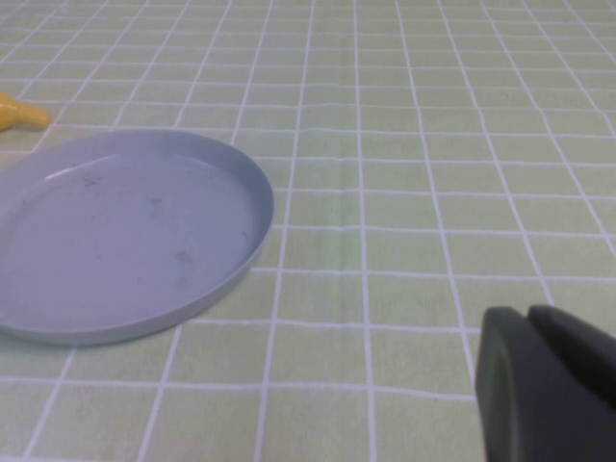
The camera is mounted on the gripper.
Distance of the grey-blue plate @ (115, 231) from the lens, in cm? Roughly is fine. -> 37
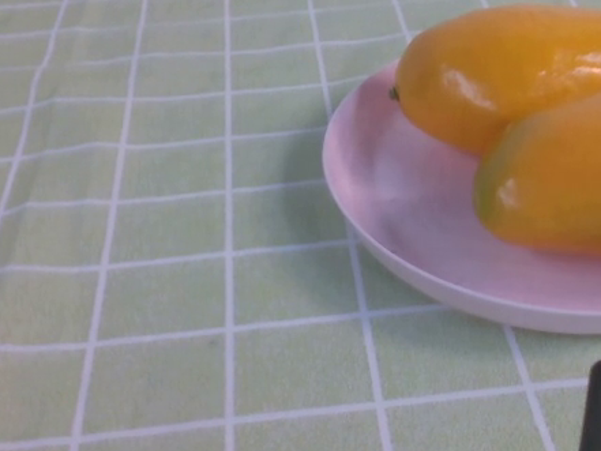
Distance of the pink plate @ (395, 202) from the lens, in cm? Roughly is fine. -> 34
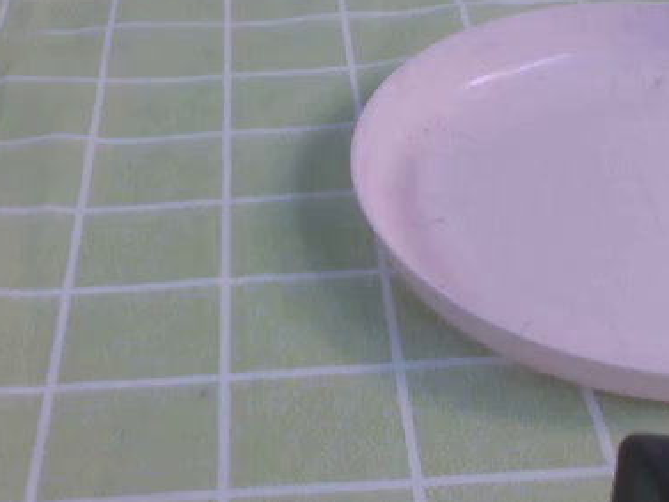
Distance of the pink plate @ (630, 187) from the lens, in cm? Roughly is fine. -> 35
